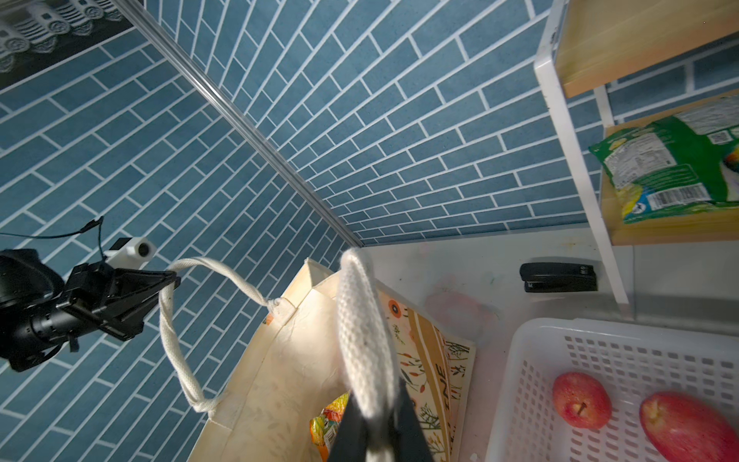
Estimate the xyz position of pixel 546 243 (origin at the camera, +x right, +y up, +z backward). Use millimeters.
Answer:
(338, -3, -514)

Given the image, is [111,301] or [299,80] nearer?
[111,301]

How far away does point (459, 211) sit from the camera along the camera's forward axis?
0.652m

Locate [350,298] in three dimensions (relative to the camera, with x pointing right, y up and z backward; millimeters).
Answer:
(-8, -18, -87)

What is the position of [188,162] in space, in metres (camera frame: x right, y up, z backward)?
(-0.501, 0.197, -0.692)

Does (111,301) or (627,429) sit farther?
(111,301)

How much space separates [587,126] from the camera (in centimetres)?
39.1

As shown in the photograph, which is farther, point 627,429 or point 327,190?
point 327,190

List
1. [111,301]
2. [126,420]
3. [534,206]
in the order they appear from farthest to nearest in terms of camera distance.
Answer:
[126,420] → [534,206] → [111,301]

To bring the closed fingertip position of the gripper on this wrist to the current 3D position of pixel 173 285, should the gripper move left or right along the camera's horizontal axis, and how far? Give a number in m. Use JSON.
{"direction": "left", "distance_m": 0.282}

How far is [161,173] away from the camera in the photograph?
65.4cm

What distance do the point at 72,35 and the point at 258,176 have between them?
445 millimetres

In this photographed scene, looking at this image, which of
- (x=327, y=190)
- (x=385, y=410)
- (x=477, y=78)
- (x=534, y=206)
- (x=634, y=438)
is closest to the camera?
(x=385, y=410)

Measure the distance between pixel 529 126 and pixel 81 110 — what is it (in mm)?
913

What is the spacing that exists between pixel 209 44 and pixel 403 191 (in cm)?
57.3

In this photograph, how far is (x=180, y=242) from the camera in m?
0.670

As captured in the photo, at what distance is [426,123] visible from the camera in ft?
1.686

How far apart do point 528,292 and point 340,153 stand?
53.0cm

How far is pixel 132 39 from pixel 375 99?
63.3cm

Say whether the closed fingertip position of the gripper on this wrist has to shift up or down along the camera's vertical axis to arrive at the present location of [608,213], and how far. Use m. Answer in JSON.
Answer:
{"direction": "up", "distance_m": 0.081}

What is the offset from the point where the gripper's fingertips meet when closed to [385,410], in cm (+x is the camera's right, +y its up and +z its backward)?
(0.4, 0.5, 2.0)

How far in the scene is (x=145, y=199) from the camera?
629 mm

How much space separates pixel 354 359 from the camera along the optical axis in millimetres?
80

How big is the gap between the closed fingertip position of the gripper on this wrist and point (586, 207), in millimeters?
288

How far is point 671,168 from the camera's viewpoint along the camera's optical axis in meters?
0.254

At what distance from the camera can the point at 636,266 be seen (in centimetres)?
39.6

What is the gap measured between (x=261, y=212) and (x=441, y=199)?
1.793ft
